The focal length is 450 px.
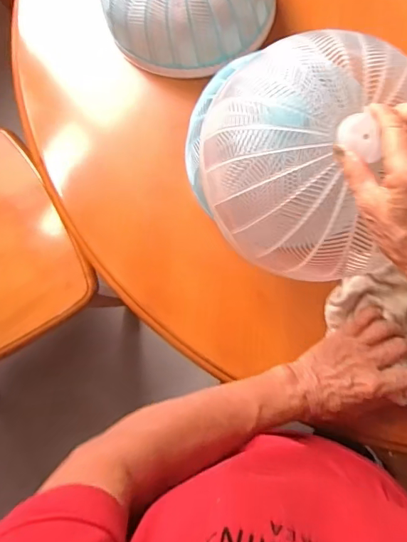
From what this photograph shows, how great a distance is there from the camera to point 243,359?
53.4 cm

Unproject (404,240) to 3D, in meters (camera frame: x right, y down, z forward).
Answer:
(0.138, -0.022, 0.296)

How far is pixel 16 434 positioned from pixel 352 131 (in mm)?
1295

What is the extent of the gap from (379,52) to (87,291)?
689 millimetres

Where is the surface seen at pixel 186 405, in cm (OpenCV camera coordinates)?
(-1.0, 10.2, 41.0)

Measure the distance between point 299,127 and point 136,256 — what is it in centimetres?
27.5

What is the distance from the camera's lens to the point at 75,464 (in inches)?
14.35

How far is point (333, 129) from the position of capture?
33.8 centimetres

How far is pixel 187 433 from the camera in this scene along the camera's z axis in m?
0.395

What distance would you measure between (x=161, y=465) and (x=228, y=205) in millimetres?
205

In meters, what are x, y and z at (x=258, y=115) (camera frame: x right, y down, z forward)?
(0.048, -0.134, 0.361)

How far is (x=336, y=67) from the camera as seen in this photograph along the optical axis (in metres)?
0.334

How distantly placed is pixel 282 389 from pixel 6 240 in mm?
684

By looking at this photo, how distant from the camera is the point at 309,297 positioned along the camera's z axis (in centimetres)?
53.8

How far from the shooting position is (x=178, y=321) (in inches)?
20.94

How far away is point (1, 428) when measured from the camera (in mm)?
1350

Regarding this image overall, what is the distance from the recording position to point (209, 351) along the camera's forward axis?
0.533m
